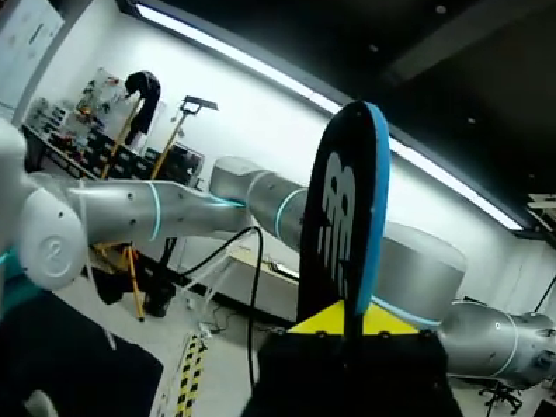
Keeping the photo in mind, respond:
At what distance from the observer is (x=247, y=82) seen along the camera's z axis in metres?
3.097

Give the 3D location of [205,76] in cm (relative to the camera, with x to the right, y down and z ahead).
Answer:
(-88.0, -144.4, 304.7)

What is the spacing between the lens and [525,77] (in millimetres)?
1712

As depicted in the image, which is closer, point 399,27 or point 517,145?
point 399,27

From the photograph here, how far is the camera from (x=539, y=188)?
264.2 cm

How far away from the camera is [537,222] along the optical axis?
2.983 m

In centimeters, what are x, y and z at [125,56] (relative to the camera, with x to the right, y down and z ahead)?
(-197.3, -174.5, 292.0)

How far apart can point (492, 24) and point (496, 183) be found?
96.62 inches

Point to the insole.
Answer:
[347, 216]

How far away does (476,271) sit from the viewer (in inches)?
137.70

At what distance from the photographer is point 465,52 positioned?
77.97 inches

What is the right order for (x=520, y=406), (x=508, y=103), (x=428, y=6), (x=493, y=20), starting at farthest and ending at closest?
(x=520, y=406), (x=508, y=103), (x=428, y=6), (x=493, y=20)

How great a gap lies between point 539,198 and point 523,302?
176.9 cm

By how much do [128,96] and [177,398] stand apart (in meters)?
2.995

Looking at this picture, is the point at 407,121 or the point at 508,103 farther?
the point at 407,121

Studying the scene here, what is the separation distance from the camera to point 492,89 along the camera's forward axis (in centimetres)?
214.2

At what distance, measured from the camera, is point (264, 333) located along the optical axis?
2.925 metres

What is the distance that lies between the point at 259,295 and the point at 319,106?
222.6 cm
